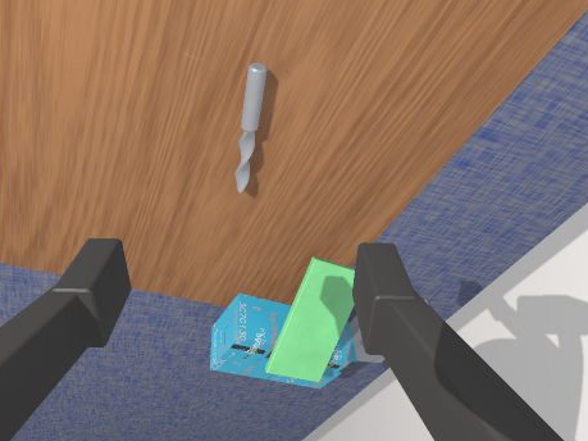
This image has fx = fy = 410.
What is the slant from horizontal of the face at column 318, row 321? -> 31°.
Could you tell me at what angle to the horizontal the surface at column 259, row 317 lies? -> 90°.
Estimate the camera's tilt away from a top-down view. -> 47°.
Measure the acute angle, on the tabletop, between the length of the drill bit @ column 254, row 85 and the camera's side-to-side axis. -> 79°.
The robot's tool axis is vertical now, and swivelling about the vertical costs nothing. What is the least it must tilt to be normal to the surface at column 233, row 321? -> 90°.
